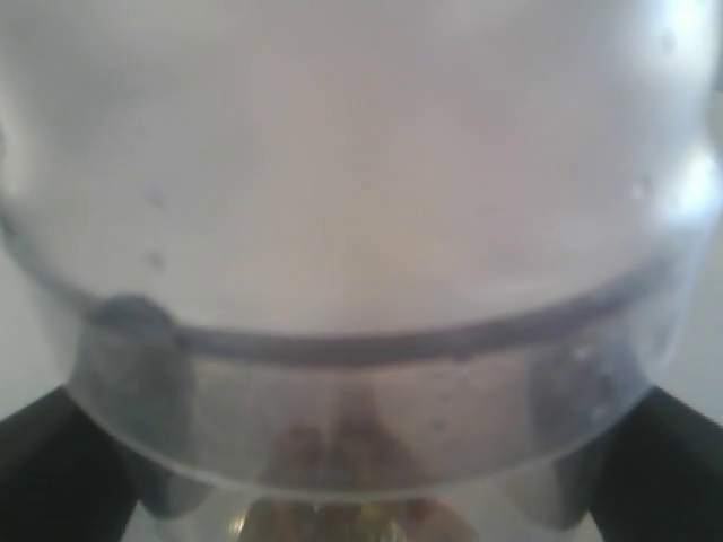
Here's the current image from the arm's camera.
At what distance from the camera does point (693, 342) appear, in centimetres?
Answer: That's 27.2 cm.
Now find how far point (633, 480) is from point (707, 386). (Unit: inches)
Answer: That's roughly 8.8 in.
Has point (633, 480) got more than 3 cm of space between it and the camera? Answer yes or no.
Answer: Yes
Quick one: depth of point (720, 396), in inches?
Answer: 9.7 in from the camera.
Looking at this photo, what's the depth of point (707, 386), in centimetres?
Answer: The camera is 25.2 cm from point (707, 386).
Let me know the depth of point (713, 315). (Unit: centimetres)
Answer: Somewhere near 28.7 cm.
